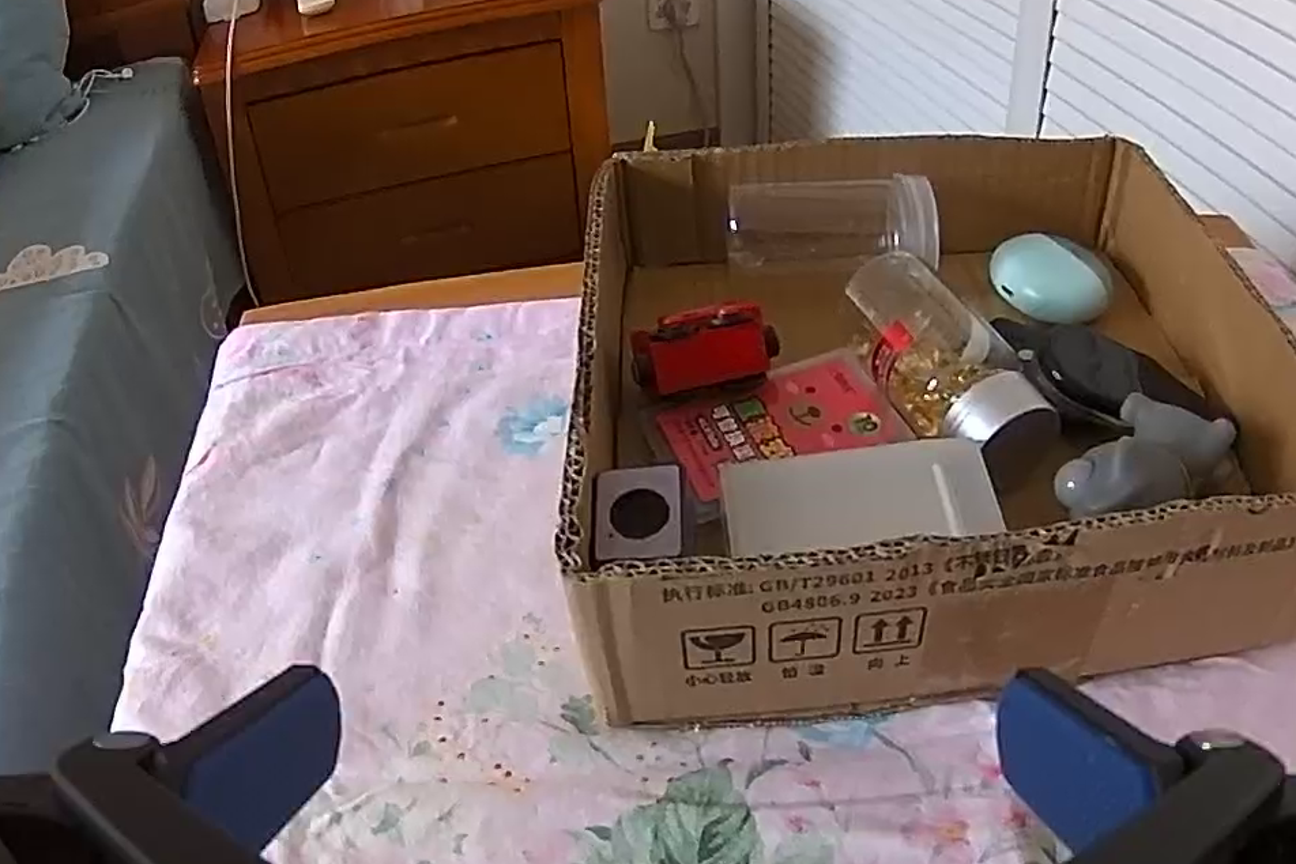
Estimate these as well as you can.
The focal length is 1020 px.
how long the red toy is? Answer in mm. Roughly is fine. Number only.
=> 52
What's the grasp width for the red toy? Answer in mm. Roughly is fine. Number only.
=> 30
How far are the red toy located at (700,347) and the white box located at (856,497) from each other? Answer in mm. Roughly is fine. Number only.
=> 89
Give an estimate of the distance between the cardboard box located at (965,626) and the wooden nightstand located at (409,123). Answer in mm. Roughly is fine. Number only.
=> 1004
Give me the range from the camera to the cardboard box located at (965,626). Answer in mm. Roughly is fine. Number only.
=> 275
